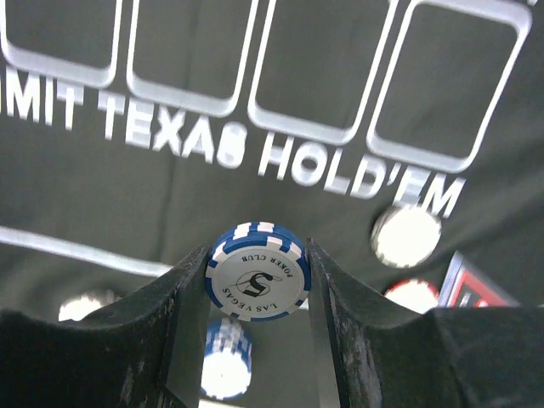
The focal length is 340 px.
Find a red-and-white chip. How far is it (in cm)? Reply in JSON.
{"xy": [416, 295], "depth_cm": 24.4}
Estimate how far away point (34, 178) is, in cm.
23.2
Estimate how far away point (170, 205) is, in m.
0.235
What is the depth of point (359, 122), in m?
0.213
